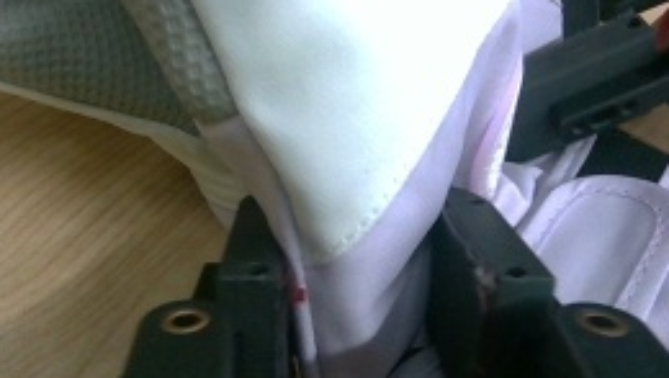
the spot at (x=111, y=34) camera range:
0.09 m
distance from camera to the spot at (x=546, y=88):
0.12 m
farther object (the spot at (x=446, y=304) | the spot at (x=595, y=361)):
the spot at (x=446, y=304)
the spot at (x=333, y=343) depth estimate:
0.08 m
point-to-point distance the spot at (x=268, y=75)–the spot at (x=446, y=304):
0.04 m
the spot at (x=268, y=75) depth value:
0.07 m
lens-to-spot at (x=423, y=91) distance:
0.08 m
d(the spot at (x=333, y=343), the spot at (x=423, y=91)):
0.04 m
